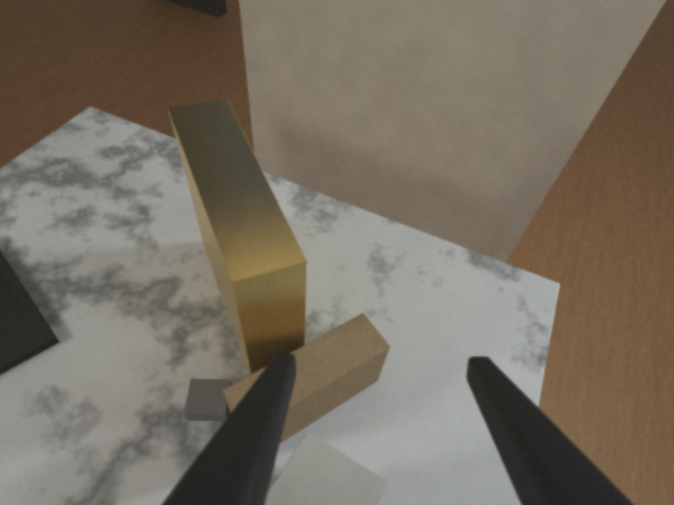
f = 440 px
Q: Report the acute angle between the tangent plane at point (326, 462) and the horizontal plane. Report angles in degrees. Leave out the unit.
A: 0
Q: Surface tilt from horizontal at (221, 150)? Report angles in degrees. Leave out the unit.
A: 0
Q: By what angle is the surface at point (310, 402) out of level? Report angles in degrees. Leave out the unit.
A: 90
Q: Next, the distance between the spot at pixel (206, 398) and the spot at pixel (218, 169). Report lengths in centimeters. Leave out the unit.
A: 16.3
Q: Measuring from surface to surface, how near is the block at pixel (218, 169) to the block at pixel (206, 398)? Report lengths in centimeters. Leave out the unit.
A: 1.4
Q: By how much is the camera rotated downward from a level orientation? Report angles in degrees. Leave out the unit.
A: 50
